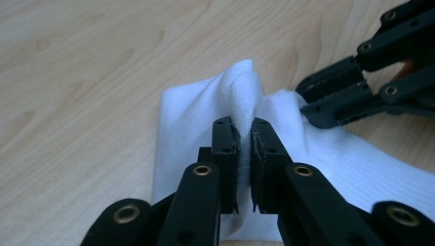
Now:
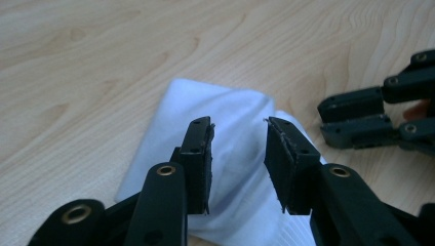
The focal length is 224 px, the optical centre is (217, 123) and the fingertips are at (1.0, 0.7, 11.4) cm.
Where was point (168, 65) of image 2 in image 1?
[133, 60]
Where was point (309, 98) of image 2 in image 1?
[280, 74]
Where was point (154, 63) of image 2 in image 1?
[119, 60]
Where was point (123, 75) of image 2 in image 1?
[89, 76]
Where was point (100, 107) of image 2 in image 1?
[66, 109]
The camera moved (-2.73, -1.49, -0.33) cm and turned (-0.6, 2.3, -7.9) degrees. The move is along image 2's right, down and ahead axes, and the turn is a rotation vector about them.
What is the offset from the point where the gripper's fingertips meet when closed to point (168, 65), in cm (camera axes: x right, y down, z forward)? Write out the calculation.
Match in image 1: (133, 60)
Lens distortion: small
Corrected for the turn = (133, 60) rotated by (0.6, -2.3, 7.9) degrees = (132, 45)
Parallax in x = 132 - 168 = -36 px
Pixels from centre = 132 - 217 = -85 px
Depth = (focal length * move right - pixels from centre * move ahead) / parallax = (224 * (-2.73) - (-85) * (-0.33)) / (-36) = (-611.52 - 28.05) / (-36) = -639.57 / (-36) = 17.8 cm
Right of the camera = (x - centre x) * depth / focal length = (168 - 217) * 17.8 / 224 = -3.9 cm
Down from the camera = (y - centre y) * depth / focal length = (65 - 123) * 17.8 / 224 = -4.6 cm
From the fingertips = (right, down, depth) - fingertips = (-3.9, -4.6, 17.8) - (1.0, 0.7, 11.4) = (-4.9, -5.3, 6.4) cm
If I closed now, would that point be between the fingertips? no
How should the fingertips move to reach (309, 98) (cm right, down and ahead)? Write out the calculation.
Match in image 1: (280, 74)
Lens distortion: small
Corrected for the turn = (280, 74) rotated by (0.6, -2.3, 7.9) degrees = (277, 81)
Parallax in x = 277 - 309 = -32 px
Pixels from centre = 277 - 217 = 60 px
Depth = (focal length * move right - pixels from centre * move ahead) / parallax = (224 * (-2.73) - 60 * (-0.33)) / (-32) = (-611.52 - (-19.8)) / (-32) = -591.72 / (-32) = 18.5 cm
Right of the camera = (x - centre x) * depth / focal length = (309 - 217) * 18.5 / 224 = 7.6 cm
Down from the camera = (y - centre y) * depth / focal length = (98 - 123) * 18.5 / 224 = -2.1 cm
From the fingertips = (right, down, depth) - fingertips = (7.6, -2.1, 18.5) - (1.0, 0.7, 11.4) = (6.6, -2.8, 7.1) cm
If I closed now, would that point be between the fingertips? no
